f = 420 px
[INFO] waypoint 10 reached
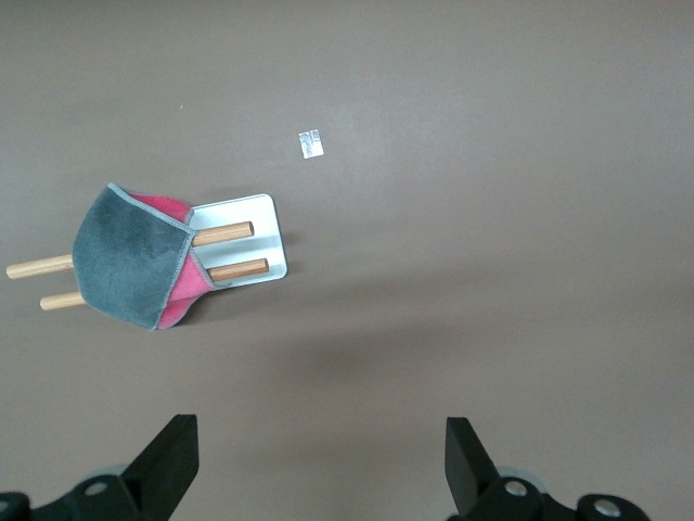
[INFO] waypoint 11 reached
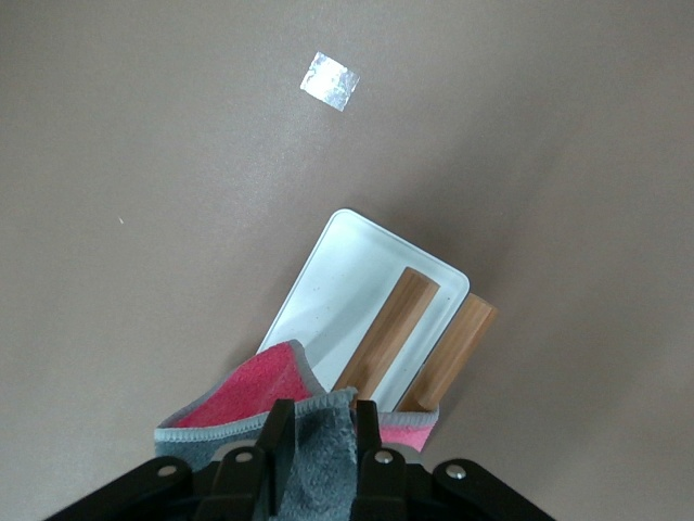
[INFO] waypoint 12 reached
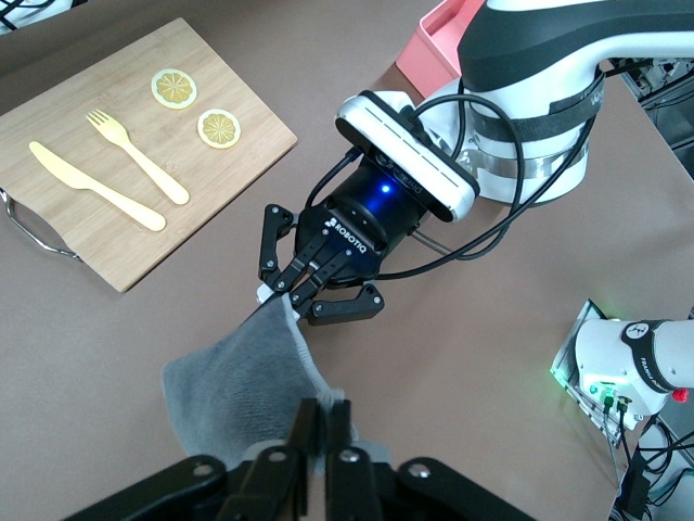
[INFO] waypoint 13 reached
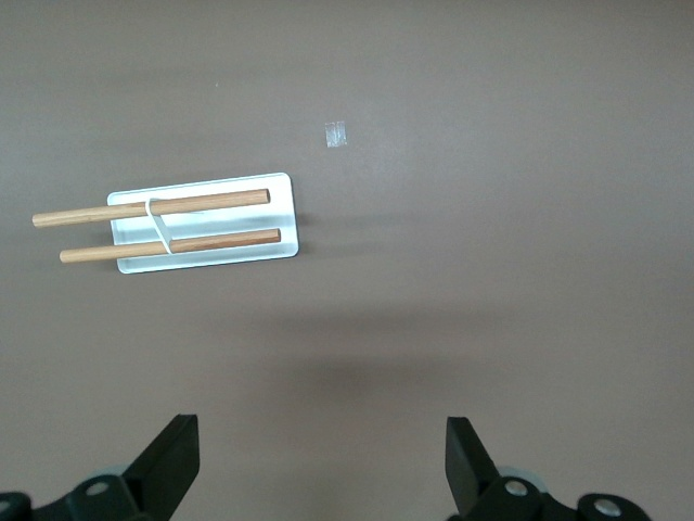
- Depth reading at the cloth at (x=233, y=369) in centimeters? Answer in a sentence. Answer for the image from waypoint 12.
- In camera coordinates, the cloth at (x=233, y=369) has a depth of 21.9cm.
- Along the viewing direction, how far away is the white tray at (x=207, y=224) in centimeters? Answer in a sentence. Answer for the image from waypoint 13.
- The depth of the white tray at (x=207, y=224) is 53.4cm.
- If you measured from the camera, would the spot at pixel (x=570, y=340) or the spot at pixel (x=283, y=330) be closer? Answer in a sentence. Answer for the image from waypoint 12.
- From the camera's viewpoint, the closer of the spot at pixel (x=570, y=340) and the spot at pixel (x=283, y=330) is the spot at pixel (x=283, y=330).
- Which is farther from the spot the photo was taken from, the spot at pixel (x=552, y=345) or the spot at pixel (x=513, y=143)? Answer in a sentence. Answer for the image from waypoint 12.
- Of the two, the spot at pixel (x=552, y=345) and the spot at pixel (x=513, y=143), the farther is the spot at pixel (x=552, y=345).
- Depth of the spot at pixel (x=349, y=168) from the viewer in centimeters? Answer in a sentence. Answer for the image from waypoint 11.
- Looking through the camera, the spot at pixel (x=349, y=168) is about 27.2cm away.
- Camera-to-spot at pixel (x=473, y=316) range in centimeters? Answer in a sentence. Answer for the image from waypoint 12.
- From where the picture was taken, the spot at pixel (x=473, y=316) is about 74.9cm away.
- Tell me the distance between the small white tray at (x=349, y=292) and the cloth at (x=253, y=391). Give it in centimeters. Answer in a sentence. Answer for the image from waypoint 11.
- Measured in 3D, the distance from the small white tray at (x=349, y=292) to the cloth at (x=253, y=391) is 11.1cm.
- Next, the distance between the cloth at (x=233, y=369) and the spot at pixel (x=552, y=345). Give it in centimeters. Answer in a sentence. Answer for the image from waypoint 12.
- The spot at pixel (x=552, y=345) lies at a distance from the cloth at (x=233, y=369) of about 75.7cm.
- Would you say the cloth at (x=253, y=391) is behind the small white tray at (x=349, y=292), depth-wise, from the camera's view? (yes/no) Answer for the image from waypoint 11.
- no
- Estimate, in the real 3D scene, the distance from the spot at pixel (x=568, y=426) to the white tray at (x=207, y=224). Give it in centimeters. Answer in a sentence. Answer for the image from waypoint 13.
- The segment joining the spot at pixel (x=568, y=426) and the white tray at (x=207, y=224) has a length of 53.6cm.
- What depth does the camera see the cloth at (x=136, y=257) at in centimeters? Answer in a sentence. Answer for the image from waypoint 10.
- Along the camera's viewing axis, the cloth at (x=136, y=257) is 40.1cm out.
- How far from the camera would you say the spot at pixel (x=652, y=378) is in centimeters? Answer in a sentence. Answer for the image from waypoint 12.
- The camera sees the spot at pixel (x=652, y=378) at a depth of 74.8cm.
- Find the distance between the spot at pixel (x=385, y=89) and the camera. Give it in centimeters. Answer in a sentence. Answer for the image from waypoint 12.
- The spot at pixel (x=385, y=89) has a depth from the camera of 77.3cm.
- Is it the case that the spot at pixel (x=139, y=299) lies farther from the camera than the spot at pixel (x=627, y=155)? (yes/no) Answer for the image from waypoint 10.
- no
